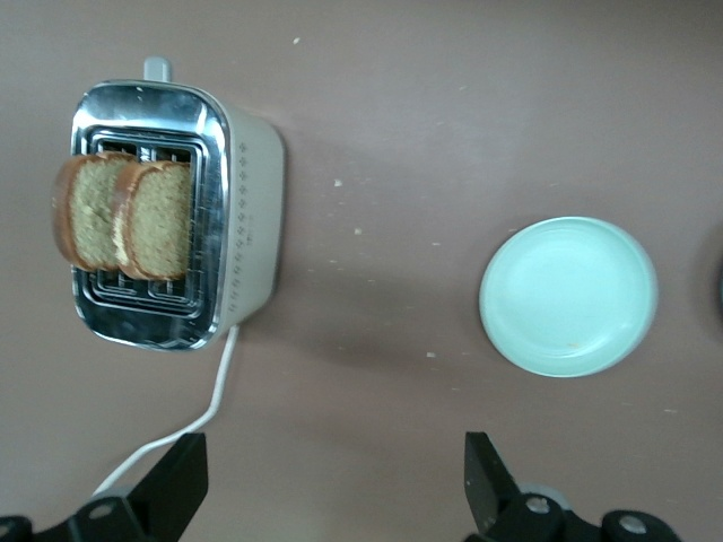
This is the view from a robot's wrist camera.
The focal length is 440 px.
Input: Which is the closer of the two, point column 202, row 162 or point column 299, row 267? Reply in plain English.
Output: Point column 202, row 162 and point column 299, row 267 differ in depth, and the closer of them is point column 202, row 162.
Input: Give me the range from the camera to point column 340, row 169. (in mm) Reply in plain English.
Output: The distance between the camera and point column 340, row 169 comes out to 553 mm.
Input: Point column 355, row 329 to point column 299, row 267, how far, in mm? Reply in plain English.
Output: The real-world distance between point column 355, row 329 and point column 299, row 267 is approximately 111 mm.
